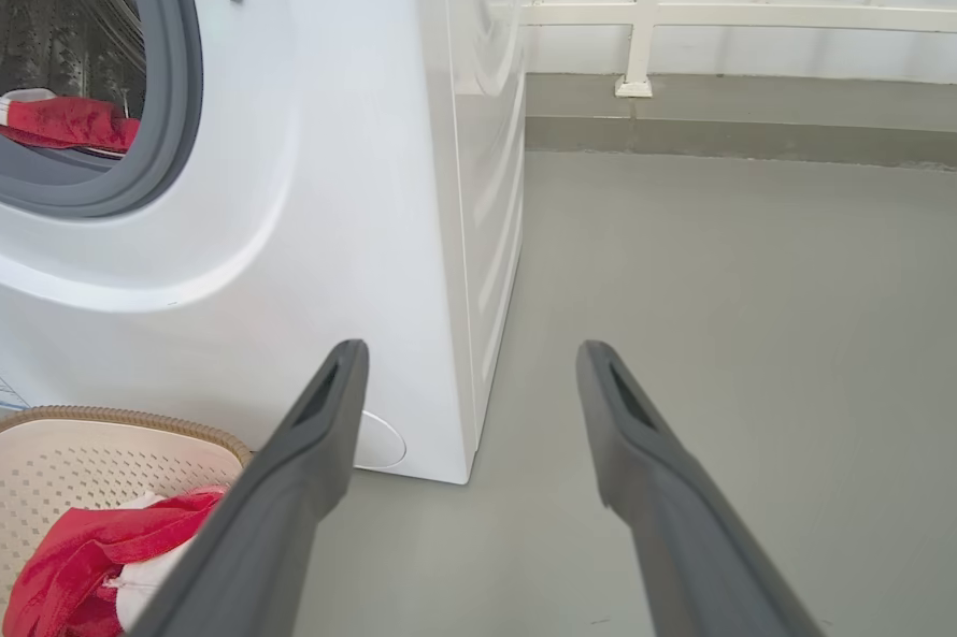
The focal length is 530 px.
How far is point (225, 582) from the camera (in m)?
0.059
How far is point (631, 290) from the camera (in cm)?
77.0
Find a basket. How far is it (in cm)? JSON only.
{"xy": [56, 460], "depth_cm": 50.7}
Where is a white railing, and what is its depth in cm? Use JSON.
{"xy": [563, 11], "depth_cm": 110.4}
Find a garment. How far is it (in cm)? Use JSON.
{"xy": [42, 118], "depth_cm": 43.7}
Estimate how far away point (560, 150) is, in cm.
111.3
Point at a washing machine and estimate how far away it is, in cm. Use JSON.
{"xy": [281, 16], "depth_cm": 27.2}
